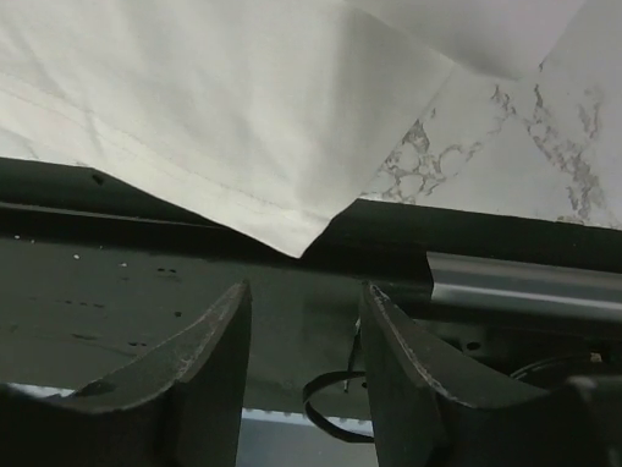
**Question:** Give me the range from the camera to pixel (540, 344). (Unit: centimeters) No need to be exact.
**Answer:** 21 centimeters

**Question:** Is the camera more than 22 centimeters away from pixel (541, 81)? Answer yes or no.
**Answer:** no

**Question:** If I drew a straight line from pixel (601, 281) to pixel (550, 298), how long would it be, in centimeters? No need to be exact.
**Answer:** 3 centimeters

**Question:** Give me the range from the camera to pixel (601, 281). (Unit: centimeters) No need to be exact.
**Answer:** 21 centimeters

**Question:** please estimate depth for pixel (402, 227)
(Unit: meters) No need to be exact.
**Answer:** 0.20 meters

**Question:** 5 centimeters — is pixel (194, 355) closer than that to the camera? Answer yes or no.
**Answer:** no

